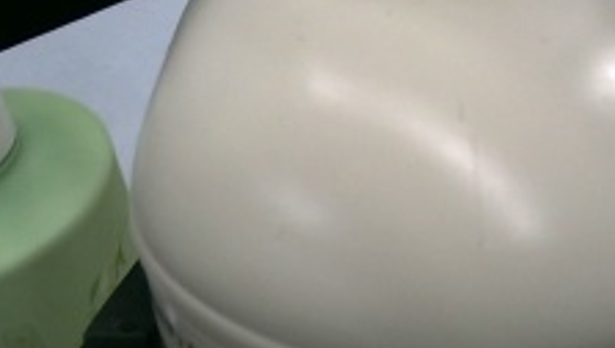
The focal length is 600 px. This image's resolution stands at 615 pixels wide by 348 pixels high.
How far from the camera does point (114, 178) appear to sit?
0.164 m

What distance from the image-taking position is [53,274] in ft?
0.486

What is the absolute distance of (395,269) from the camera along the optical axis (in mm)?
49

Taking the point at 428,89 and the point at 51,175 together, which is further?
the point at 51,175

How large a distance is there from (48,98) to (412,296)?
0.523 ft

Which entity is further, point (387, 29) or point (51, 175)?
point (51, 175)

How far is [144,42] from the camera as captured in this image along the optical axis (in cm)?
55.1

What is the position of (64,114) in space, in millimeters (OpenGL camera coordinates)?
(-68, 16, -173)

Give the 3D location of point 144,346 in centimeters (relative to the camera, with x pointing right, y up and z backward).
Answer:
(-2.0, -2.1, -7.3)

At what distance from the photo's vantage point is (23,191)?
150 millimetres

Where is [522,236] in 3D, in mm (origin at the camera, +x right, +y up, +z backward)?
(18, -5, -49)

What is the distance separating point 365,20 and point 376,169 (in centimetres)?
1.5

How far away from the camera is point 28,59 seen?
0.537 meters

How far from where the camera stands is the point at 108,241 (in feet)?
0.532

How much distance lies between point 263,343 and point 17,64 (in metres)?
0.548

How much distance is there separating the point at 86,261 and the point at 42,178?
0.077 ft

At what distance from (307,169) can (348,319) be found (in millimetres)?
13

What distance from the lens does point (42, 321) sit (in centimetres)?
15.3

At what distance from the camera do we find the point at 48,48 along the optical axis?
54.8 centimetres
